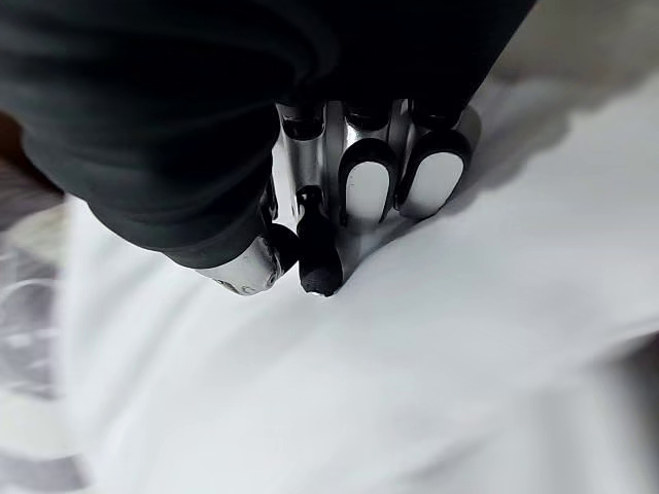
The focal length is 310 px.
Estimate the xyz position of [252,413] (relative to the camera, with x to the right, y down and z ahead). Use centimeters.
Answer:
(-3.2, 7.1, 14.3)

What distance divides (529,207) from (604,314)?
0.154 ft

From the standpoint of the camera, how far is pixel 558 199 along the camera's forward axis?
0.392ft

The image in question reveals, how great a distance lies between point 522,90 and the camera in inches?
5.19

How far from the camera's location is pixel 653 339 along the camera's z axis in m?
0.10

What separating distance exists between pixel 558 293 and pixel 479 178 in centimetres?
5.4

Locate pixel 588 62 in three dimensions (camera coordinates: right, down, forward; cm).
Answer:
(10.7, -7.9, 12.3)

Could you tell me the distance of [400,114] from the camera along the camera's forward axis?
0.10 metres

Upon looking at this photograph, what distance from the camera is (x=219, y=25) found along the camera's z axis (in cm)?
4.4

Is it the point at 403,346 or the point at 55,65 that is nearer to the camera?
the point at 55,65

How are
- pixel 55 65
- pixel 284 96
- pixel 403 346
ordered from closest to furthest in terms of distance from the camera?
pixel 55 65 < pixel 284 96 < pixel 403 346

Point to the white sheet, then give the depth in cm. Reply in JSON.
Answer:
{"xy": [412, 340], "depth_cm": 12.8}

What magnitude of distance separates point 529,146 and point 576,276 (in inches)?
2.14

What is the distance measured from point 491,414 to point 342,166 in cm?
10.8

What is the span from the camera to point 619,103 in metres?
0.12

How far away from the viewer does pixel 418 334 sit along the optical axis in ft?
0.42

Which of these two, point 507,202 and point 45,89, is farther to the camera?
point 507,202

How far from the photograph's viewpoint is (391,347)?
0.13m
